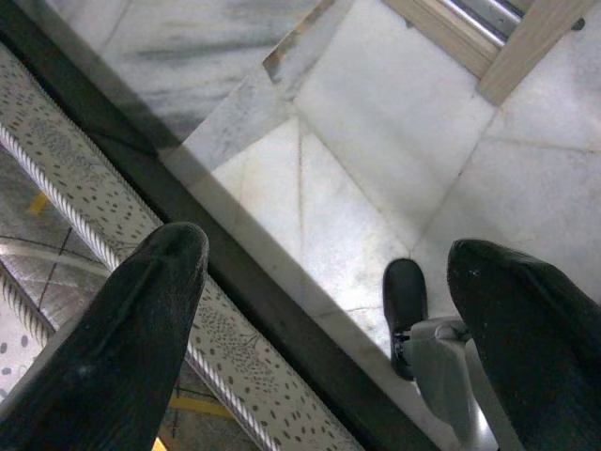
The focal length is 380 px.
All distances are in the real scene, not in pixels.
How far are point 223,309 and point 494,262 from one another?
38.7 centimetres

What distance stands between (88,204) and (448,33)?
57.1 centimetres

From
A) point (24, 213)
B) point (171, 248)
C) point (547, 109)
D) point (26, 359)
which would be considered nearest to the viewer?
point (171, 248)

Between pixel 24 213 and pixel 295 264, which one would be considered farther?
pixel 295 264

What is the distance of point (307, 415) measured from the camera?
15.24 inches

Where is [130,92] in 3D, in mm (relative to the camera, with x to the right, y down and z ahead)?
(-338, -266, 746)

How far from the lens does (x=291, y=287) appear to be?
0.669 m

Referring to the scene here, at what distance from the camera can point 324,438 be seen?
37.8 cm

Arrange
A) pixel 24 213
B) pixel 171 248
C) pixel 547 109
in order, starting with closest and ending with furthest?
pixel 171 248
pixel 24 213
pixel 547 109

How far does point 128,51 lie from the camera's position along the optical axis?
0.751 meters

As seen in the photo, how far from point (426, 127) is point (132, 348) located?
0.646m

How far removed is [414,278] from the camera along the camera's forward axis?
2.038 ft

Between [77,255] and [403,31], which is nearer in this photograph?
[77,255]

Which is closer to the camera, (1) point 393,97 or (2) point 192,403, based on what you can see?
(2) point 192,403

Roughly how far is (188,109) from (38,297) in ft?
1.671

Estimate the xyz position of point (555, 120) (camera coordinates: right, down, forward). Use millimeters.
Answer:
(397, -170, 597)

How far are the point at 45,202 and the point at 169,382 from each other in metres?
0.339

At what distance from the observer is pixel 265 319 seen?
1.599 feet

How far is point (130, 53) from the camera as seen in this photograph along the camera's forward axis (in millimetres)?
750

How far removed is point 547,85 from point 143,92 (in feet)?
2.337

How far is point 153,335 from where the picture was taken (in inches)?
2.69

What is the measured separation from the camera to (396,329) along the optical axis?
23.96 inches

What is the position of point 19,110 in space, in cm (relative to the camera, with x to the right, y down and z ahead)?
(-32.3, -13.5, 43.5)
